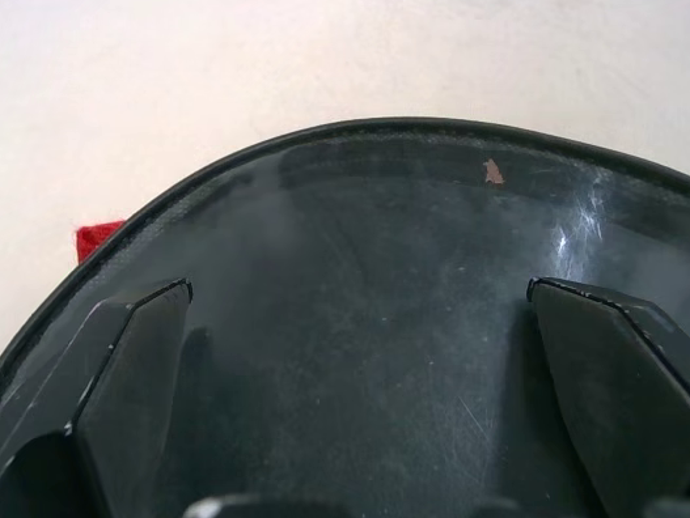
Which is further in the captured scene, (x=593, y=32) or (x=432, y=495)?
(x=593, y=32)

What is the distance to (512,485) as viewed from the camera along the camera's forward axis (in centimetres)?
8.9

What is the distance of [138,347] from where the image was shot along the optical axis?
0.072 m

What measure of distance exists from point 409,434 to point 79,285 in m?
0.085

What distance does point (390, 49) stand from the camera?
18.2cm

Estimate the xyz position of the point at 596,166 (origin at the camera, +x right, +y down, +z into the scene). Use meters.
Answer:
(0.059, -0.022, 0.123)

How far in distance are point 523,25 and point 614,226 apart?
0.316ft

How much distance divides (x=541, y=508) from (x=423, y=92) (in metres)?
0.123

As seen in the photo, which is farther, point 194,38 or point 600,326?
point 194,38

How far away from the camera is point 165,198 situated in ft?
0.462

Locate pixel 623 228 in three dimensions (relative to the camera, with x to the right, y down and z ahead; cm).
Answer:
(6.1, -0.7, 11.4)

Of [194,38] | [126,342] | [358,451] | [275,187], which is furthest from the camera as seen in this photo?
[194,38]

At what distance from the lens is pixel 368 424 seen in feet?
0.322

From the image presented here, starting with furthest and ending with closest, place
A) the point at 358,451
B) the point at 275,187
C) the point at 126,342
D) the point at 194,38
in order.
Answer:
the point at 194,38 > the point at 275,187 > the point at 358,451 > the point at 126,342

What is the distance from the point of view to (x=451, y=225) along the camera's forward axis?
12.8 centimetres

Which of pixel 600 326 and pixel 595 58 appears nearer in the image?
pixel 600 326

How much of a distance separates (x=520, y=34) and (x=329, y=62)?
6.6cm

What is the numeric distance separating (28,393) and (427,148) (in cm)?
11.1

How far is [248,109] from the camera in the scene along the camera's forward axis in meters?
0.175

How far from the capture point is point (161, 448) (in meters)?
0.080

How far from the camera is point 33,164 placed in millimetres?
175

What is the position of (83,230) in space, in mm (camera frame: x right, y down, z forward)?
(-79, -9, 151)

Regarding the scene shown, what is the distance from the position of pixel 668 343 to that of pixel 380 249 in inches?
2.59
